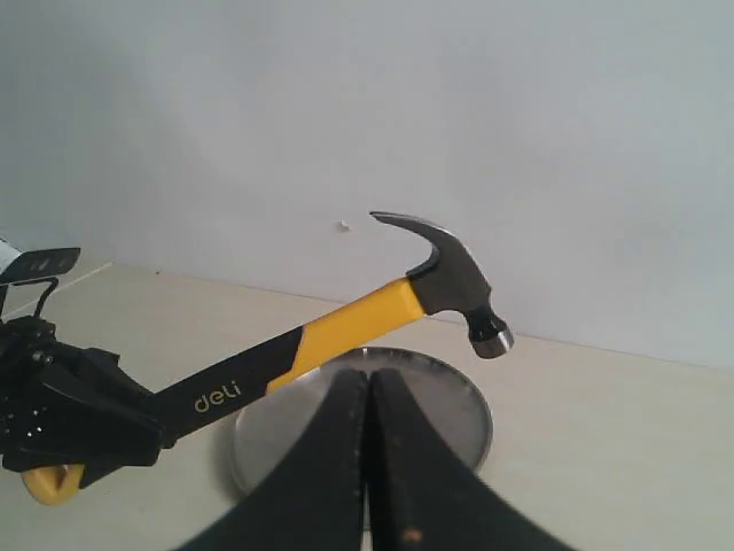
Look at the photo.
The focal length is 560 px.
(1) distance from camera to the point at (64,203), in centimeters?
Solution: about 98.8 cm
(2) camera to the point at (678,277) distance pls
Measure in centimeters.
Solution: about 58.0 cm
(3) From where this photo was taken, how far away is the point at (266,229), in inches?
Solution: about 31.8 in
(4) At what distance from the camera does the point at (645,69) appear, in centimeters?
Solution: about 49.0 cm
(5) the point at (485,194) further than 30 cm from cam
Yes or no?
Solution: yes
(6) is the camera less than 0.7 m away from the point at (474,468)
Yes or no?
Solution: yes
